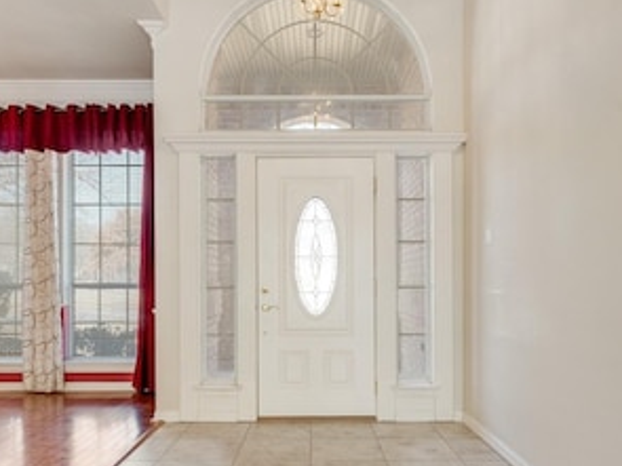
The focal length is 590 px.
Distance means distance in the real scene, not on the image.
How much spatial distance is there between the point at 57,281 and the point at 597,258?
17.5ft

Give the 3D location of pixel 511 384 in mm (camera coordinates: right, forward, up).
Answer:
(1266, 3656, -968)

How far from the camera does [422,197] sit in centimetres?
502

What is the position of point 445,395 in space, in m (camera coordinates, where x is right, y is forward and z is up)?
(1.11, 4.74, -1.34)

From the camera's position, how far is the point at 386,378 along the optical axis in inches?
189

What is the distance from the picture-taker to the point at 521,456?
3.42 meters

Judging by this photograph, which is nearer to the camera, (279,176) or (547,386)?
(547,386)

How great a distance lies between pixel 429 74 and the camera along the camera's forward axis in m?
5.03

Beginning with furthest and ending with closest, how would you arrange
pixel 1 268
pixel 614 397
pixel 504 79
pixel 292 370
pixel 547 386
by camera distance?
pixel 1 268
pixel 292 370
pixel 504 79
pixel 547 386
pixel 614 397

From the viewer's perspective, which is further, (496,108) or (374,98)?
(374,98)

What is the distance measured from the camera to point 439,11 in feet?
16.7

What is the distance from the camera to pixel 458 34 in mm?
5055

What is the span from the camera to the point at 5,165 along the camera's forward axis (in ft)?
21.7

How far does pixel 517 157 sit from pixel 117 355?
4.70m

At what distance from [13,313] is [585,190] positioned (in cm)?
596

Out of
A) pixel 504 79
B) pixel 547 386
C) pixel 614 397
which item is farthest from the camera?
pixel 504 79

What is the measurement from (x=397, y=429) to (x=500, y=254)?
1.60 m

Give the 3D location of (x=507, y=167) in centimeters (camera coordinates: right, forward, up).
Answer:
(127, 387, 40)

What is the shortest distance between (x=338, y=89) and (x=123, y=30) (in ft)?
6.19

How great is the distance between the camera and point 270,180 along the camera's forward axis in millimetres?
4950

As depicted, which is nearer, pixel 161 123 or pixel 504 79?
pixel 504 79

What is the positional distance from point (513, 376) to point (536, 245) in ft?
2.88

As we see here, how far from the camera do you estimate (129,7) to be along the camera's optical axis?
478 cm
